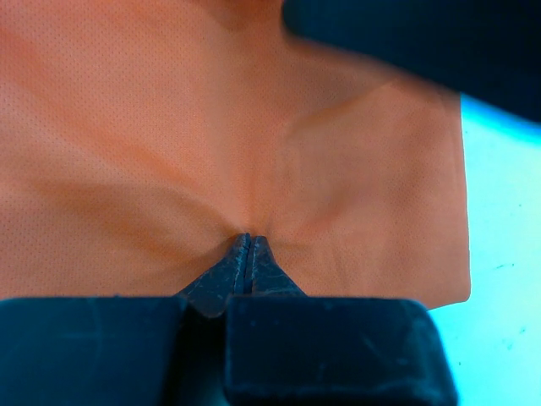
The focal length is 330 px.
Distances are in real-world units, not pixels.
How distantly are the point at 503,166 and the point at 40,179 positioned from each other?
258 mm

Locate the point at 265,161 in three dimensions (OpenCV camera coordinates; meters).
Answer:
(0.001, -0.020, 0.149)

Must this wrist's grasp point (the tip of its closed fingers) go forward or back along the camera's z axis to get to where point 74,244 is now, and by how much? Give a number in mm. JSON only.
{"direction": "back", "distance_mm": 31}

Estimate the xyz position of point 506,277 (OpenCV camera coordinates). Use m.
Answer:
(0.164, 0.048, 0.222)

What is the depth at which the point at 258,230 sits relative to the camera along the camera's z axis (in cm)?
14.6

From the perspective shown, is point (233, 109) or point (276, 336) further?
point (233, 109)

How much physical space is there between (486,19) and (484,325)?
210 mm

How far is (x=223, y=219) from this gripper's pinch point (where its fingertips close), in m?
0.02

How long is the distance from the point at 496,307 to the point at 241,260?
202 mm

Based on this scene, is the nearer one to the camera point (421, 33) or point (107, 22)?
point (421, 33)

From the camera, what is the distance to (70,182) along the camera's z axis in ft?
0.37

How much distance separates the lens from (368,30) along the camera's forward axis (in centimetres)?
8.7

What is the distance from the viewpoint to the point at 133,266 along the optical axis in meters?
0.13

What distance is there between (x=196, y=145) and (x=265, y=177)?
0.03 meters

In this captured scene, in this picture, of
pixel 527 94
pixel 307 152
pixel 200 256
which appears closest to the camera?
pixel 527 94

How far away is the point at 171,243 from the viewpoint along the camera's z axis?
128 mm

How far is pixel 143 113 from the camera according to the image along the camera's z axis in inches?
4.88

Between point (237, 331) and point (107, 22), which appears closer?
point (237, 331)

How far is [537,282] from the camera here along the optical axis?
234 mm

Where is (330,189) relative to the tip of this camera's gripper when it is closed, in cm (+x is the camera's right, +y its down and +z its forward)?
(3.7, -2.5, 1.0)

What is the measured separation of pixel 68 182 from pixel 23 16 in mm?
55

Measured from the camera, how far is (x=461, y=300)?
0.19m

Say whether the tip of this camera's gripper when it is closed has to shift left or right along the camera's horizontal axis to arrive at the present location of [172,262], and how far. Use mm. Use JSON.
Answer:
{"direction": "left", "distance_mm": 31}

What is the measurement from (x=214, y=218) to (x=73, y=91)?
67mm

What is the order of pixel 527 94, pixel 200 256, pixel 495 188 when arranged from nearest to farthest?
pixel 527 94 → pixel 200 256 → pixel 495 188

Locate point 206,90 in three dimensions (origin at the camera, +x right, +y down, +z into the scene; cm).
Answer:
(-2.3, -4.7, 13.4)

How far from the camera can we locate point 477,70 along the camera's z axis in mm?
76
